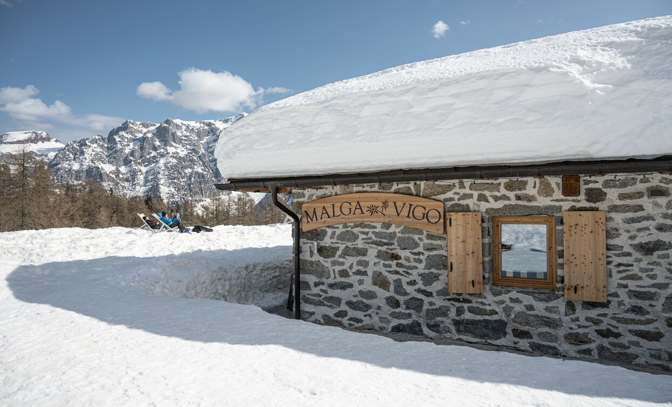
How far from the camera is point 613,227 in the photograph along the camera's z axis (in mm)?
4512

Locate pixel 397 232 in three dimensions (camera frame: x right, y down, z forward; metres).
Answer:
(0.95, 0.44, 5.57)

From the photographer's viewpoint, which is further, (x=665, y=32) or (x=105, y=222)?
(x=105, y=222)

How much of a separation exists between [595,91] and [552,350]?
3319 mm

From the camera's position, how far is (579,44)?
17.9ft

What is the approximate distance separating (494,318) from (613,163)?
245 cm

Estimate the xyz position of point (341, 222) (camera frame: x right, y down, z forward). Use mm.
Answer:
(88, 309, 5922)

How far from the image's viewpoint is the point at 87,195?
1526 inches

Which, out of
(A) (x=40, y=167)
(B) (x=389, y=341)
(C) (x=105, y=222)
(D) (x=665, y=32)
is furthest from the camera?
(C) (x=105, y=222)

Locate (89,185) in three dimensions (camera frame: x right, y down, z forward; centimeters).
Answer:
(-3159, -235, 4638)

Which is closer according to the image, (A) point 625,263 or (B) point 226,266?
(A) point 625,263

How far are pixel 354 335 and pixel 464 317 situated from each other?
73.9 inches

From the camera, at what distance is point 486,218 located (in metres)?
5.12

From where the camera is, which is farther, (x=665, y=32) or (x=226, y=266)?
(x=226, y=266)

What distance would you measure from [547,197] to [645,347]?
2069 millimetres

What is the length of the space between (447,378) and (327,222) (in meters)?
3.37

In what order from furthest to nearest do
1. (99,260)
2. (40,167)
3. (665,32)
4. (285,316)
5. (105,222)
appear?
(105,222)
(40,167)
(99,260)
(285,316)
(665,32)

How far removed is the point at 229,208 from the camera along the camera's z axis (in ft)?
141

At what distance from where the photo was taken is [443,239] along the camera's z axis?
5289 mm

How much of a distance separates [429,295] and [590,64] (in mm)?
3809

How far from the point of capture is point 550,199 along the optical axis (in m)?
4.79

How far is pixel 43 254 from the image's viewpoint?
9406mm

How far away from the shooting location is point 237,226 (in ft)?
54.9
